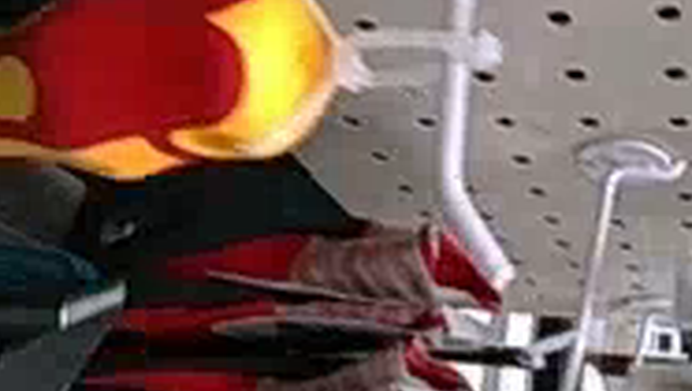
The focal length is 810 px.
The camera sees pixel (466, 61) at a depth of eleven centimetres.
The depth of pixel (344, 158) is thirty-three centimetres.
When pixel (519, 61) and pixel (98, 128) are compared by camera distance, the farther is pixel (519, 61).
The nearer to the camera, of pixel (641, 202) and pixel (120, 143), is pixel (120, 143).
